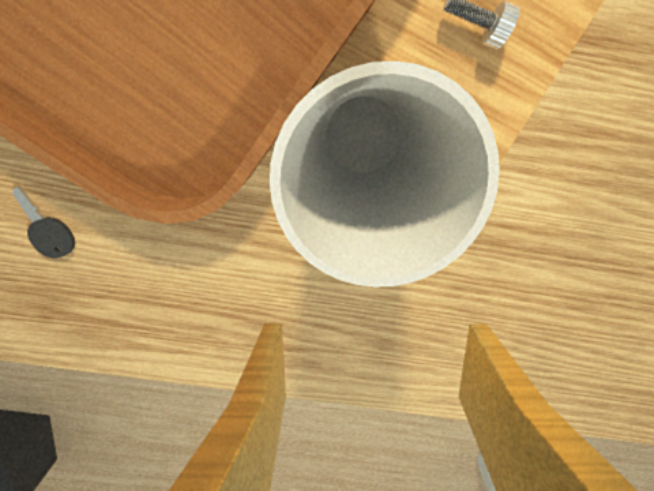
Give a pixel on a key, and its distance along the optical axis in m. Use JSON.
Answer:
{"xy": [45, 229], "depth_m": 0.243}

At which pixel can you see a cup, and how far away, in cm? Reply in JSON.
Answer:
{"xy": [384, 173], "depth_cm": 20.8}

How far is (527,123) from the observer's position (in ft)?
0.692

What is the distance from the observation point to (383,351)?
0.903 ft

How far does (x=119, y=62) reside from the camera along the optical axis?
20.4cm

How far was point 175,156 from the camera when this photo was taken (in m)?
0.222

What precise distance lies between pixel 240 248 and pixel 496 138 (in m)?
0.165

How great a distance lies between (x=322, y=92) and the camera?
104 millimetres

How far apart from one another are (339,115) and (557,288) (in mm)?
180

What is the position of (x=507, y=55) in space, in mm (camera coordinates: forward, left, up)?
(198, -93, 98)

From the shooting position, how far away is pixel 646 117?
20.8 cm

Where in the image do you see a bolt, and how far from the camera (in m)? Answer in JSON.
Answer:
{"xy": [484, 18], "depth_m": 0.181}

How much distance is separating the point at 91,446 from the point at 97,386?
1.011 feet

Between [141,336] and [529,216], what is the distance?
0.269m

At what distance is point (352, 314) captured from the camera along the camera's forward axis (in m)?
0.264

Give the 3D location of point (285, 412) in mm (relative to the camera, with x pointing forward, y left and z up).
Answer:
(1404, 148, -601)

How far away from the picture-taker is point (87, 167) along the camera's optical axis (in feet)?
0.694
